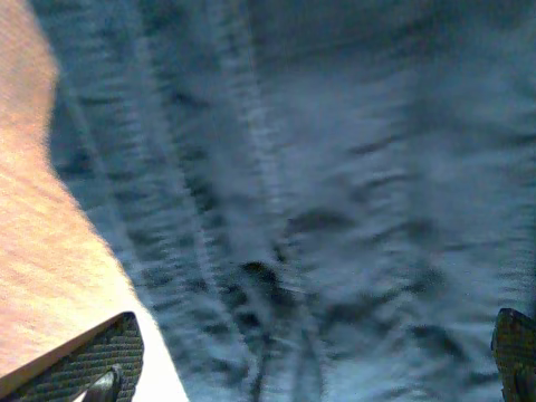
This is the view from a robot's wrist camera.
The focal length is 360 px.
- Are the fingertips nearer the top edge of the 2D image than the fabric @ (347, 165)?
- No.
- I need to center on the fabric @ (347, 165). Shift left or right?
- Right for the fabric @ (347, 165).
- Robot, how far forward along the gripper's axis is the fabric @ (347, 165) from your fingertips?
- About 54 mm, forward only.
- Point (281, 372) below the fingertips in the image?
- Yes.
